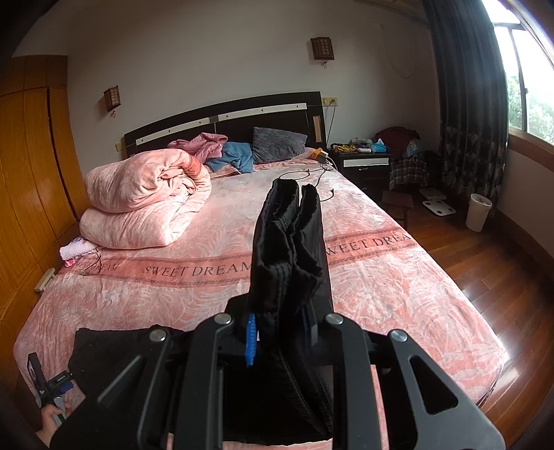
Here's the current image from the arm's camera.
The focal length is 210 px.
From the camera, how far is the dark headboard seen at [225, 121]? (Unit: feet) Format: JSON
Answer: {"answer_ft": 5.6}
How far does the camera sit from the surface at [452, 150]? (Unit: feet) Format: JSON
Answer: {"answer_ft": 5.4}
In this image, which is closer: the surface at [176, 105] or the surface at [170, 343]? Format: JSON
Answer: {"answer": "surface at [170, 343]"}
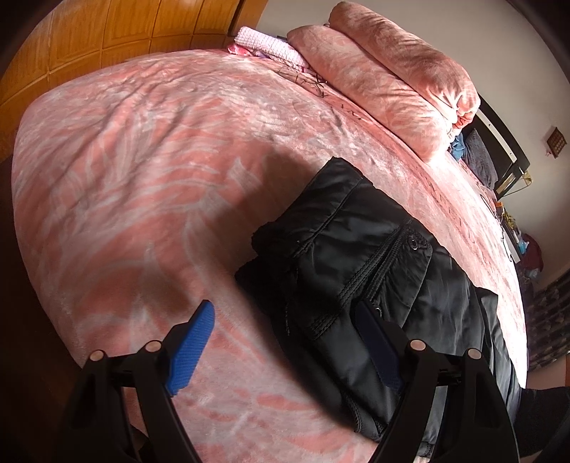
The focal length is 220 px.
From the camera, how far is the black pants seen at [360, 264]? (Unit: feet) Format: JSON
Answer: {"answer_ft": 0.5}
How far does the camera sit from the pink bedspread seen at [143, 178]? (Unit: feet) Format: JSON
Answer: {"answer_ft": 0.5}
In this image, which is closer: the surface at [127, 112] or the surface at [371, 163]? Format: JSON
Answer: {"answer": "surface at [127, 112]"}
